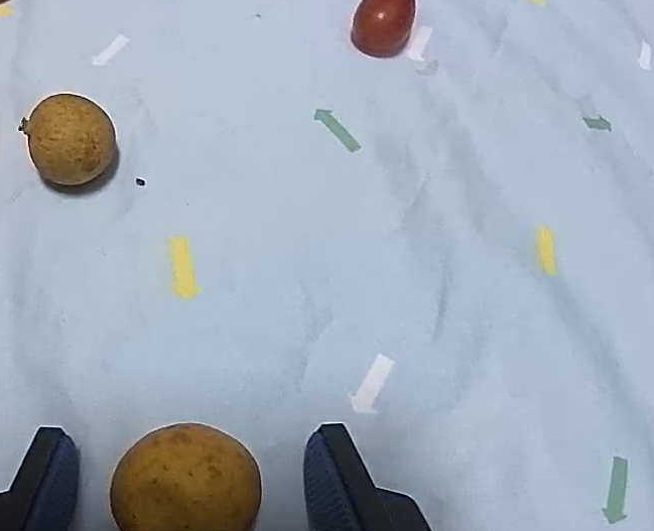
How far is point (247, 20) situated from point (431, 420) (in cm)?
12.9

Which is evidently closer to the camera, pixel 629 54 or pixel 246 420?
pixel 246 420

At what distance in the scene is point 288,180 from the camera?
15.7 centimetres

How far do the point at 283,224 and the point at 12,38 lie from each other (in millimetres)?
106

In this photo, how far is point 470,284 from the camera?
0.496ft

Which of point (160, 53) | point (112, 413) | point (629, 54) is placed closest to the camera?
point (112, 413)

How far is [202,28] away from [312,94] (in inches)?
1.63

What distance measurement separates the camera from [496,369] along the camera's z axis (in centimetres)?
14.2

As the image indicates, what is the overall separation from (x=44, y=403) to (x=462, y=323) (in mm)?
96

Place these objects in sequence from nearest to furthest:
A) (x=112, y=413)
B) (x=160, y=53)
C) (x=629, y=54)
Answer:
(x=112, y=413) < (x=160, y=53) < (x=629, y=54)

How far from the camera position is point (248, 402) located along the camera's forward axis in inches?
5.06

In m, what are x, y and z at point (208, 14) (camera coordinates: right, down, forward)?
(-0.035, -0.079, 0.182)

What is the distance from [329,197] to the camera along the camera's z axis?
15.7 centimetres

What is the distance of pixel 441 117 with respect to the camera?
0.176 metres

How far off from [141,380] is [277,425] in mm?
30

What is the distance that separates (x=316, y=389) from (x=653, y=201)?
0.404ft

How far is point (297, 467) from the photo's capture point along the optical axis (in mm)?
124

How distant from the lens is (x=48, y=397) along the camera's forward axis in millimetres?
120

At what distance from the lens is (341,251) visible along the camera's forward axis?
150mm

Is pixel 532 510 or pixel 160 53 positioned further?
pixel 160 53

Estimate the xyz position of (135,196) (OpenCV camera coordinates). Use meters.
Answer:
(-0.047, -0.017, 0.147)

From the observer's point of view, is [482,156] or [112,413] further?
[482,156]

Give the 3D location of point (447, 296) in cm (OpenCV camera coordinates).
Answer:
(2.9, 0.7, 14.9)
